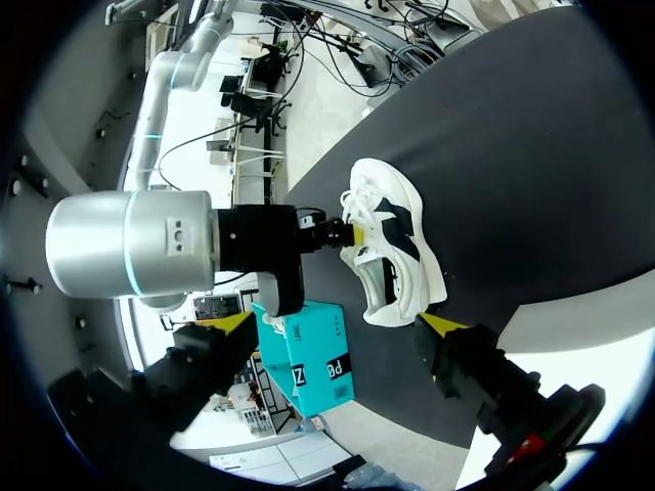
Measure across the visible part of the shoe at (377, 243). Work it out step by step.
Physical size ≈ 13.0 cm
Endpoints: (340, 254), (422, 231)
Apparent size = √((422 − 340)² + (254 − 231)²) = 85 px
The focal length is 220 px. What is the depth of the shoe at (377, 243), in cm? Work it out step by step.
Distance from the camera = focal length × physical size / apparent size = 220 × 13.0 / 85 = 33.6 cm
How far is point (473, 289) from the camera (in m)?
0.249
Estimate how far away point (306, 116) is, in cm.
240.6
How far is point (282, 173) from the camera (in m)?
3.042
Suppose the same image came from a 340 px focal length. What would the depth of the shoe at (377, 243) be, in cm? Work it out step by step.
Distance from the camera = focal length × physical size / apparent size = 340 × 13.0 / 85 = 52.0 cm
